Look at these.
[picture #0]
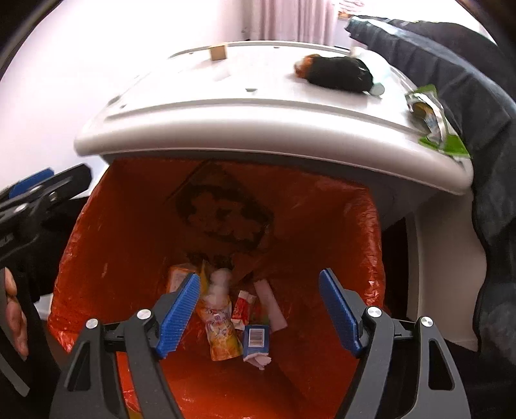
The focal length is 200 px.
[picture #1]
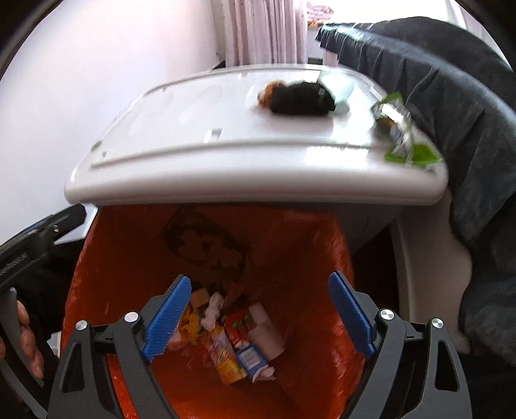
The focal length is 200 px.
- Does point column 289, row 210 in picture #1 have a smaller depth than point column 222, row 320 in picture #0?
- Yep.
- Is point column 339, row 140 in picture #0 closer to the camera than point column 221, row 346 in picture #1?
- Yep.
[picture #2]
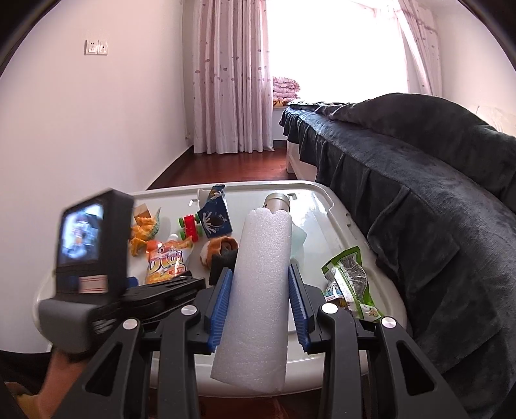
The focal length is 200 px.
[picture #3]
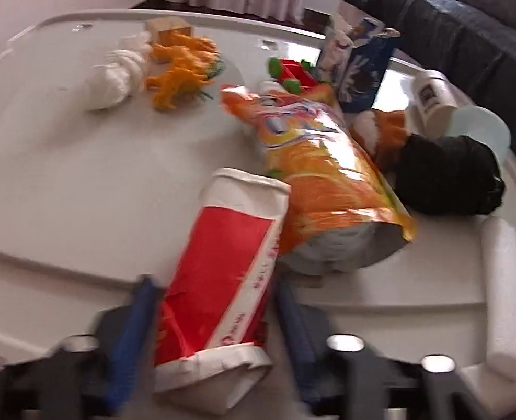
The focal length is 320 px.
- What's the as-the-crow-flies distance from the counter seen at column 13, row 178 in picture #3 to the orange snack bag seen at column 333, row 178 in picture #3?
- 16.5 centimetres.
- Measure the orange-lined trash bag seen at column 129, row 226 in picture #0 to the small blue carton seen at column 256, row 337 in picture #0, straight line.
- 30.6 centimetres.
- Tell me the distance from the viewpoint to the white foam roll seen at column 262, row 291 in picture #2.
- 10.2 centimetres.
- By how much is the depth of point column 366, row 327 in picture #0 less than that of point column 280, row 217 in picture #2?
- 7.5 centimetres.
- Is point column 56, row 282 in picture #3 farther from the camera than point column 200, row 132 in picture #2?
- Nope.
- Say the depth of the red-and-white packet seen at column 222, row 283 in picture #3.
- 9.7 centimetres.
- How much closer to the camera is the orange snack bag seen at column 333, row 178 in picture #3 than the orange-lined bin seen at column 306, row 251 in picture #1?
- 9.7 centimetres.
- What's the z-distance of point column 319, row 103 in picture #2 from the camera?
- 85.7 centimetres.
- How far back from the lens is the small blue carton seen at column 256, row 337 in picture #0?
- 33.2 centimetres.
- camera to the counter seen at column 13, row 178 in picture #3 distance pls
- 13.9 centimetres.
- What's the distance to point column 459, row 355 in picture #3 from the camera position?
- 12.7 centimetres.
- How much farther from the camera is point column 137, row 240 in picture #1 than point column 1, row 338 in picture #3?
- 22.3 centimetres.
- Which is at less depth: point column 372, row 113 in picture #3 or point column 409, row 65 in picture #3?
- Point column 372, row 113 in picture #3.
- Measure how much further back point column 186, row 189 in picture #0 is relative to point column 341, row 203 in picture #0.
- 5.8 centimetres.
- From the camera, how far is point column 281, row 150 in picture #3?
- 14.9 centimetres.
